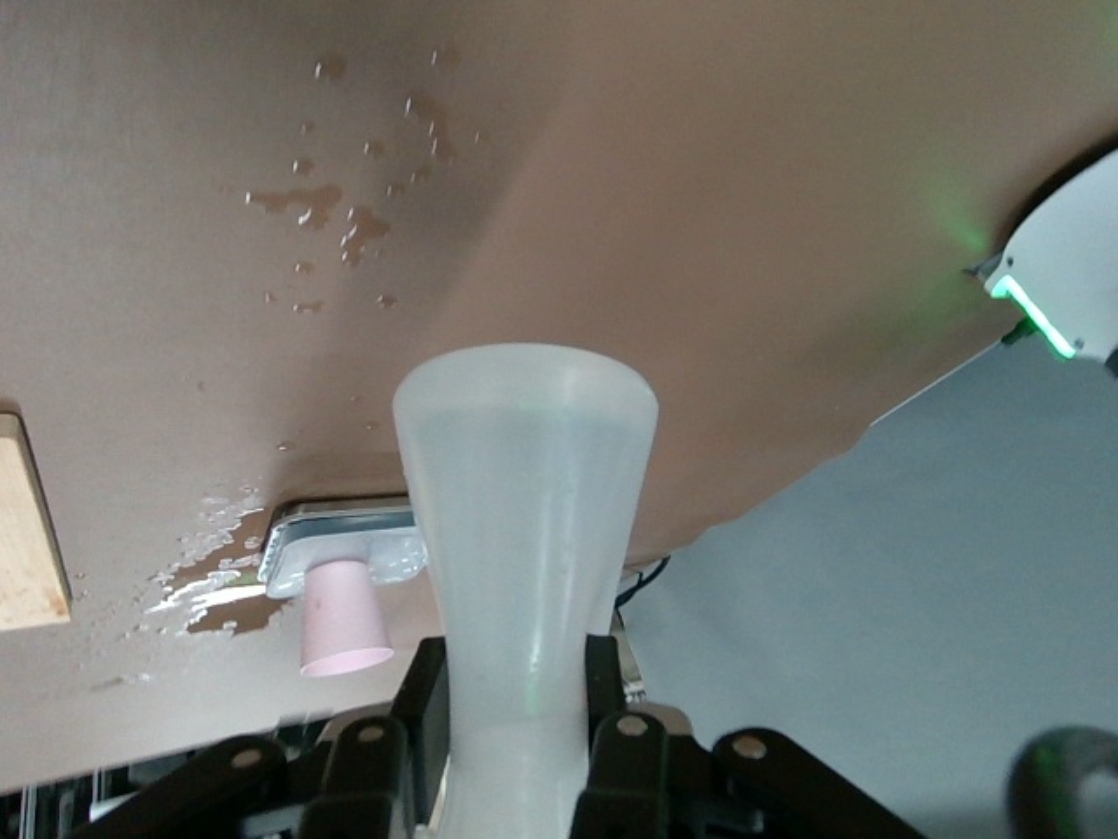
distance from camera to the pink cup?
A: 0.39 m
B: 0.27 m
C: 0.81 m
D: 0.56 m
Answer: D
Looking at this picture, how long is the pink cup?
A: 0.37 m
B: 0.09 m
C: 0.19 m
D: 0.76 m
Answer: B
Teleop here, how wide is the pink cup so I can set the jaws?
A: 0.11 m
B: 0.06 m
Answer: B
